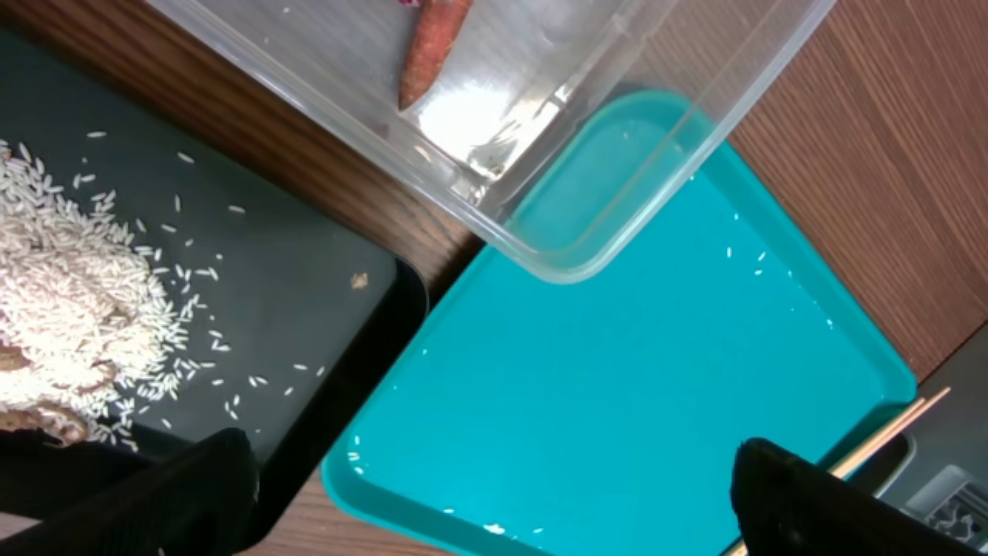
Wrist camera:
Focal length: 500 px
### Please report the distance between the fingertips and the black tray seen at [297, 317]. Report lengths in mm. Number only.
189

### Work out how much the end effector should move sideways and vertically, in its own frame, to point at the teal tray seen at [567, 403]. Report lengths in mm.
right: 47, down: 147

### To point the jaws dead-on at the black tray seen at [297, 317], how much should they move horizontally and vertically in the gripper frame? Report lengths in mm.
left: 101, down: 57

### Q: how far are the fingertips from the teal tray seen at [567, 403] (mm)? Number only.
245

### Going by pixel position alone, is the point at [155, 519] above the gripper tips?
no

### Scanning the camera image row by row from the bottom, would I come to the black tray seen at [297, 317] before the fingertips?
no

